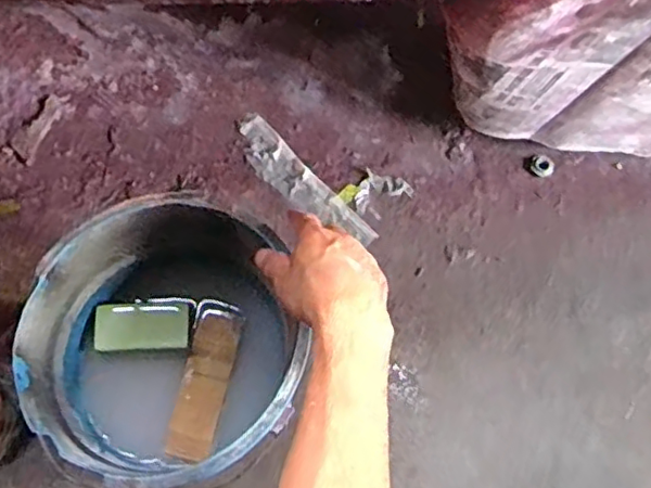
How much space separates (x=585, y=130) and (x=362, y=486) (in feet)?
2.066

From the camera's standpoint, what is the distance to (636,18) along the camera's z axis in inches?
26.62

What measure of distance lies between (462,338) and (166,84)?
1.805 ft

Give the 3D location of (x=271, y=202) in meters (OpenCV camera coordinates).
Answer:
(-0.073, -0.057, 0.915)

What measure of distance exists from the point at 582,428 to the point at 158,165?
641 millimetres

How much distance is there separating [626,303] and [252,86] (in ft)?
1.945

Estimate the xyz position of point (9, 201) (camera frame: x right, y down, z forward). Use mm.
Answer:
(-421, -57, 900)

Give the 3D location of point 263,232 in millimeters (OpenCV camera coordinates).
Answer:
(-58, -11, 626)

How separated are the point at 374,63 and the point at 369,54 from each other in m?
0.016

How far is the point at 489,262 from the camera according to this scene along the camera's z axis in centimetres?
89.1

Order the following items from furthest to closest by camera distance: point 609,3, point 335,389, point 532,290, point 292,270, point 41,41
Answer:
point 41,41 > point 532,290 > point 609,3 > point 292,270 > point 335,389

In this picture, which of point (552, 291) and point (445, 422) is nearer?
point (445, 422)

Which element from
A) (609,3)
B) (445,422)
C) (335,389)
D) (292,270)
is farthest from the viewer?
(445,422)

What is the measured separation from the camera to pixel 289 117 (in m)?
0.972

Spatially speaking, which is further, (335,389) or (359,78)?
(359,78)

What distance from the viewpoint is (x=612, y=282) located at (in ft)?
2.913

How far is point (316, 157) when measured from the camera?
3.113 ft

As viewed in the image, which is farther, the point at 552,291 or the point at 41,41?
the point at 41,41

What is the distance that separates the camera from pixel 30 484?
740 mm

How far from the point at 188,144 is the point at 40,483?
0.469m

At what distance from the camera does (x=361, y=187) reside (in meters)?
0.933

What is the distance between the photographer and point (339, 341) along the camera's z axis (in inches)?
18.58

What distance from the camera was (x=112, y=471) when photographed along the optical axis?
0.550 metres
